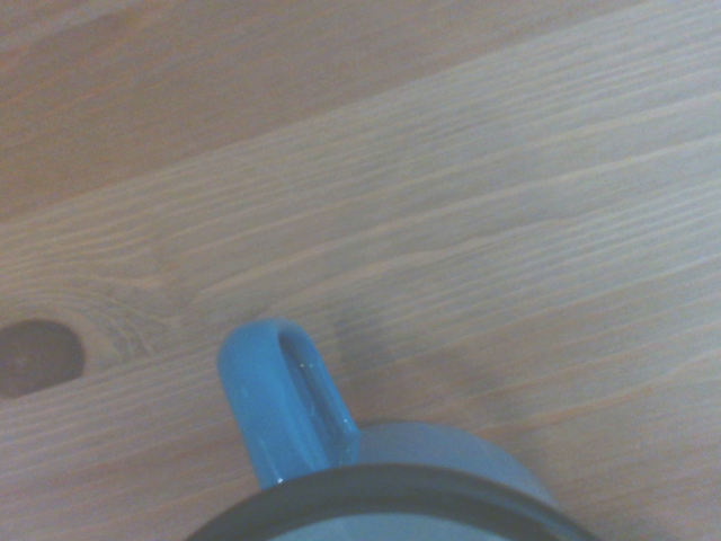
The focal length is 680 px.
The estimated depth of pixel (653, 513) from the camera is 168 millimetres.
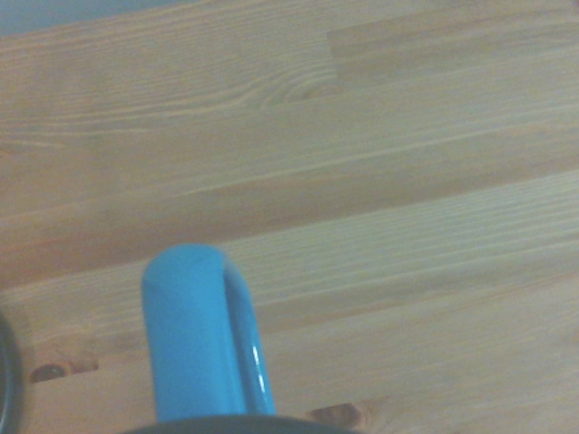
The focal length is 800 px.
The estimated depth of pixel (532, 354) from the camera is 423 millimetres.
